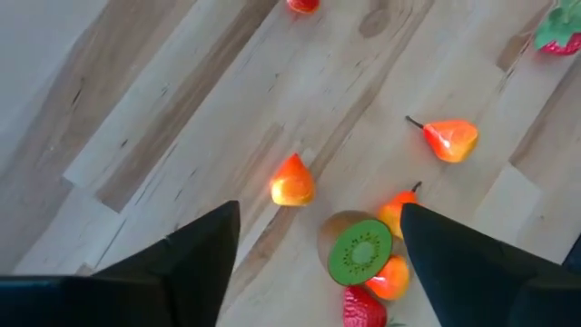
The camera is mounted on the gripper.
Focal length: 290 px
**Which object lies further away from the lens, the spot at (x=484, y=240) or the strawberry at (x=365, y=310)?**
Farther: the strawberry at (x=365, y=310)

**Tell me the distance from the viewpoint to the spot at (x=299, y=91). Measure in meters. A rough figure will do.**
About 0.21 meters from the camera.

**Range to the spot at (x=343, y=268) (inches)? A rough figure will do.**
The depth is 7 inches.

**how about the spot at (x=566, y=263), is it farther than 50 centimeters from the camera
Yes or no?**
no

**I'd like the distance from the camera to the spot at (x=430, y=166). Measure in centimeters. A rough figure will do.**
Depth: 23 centimeters.

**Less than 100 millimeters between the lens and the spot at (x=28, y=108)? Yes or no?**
no

